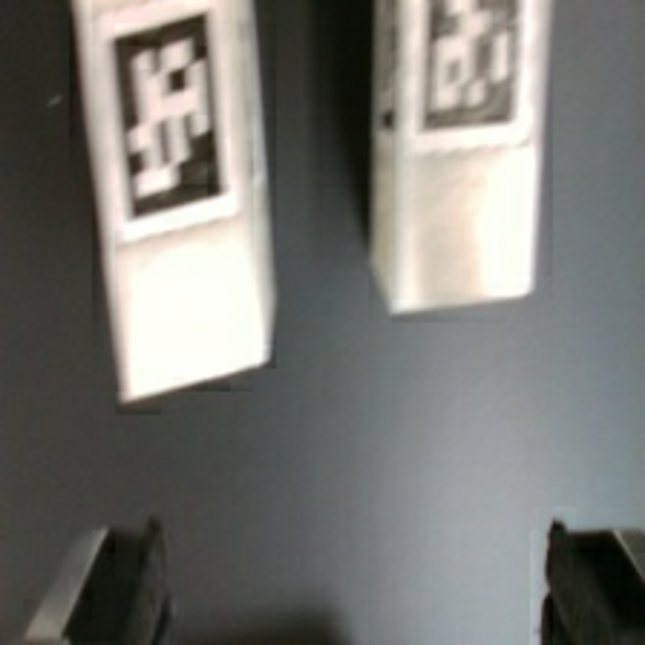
Compared with the surface at (485, 217), the surface at (44, 395) is farther from the lens by 31mm.
Measured from the camera, the surface at (174, 465) is 134mm away.
Of the surface at (243, 151) and the surface at (551, 277), the camera is farther from the surface at (551, 277).
The surface at (557, 50) is at a depth of 124mm.
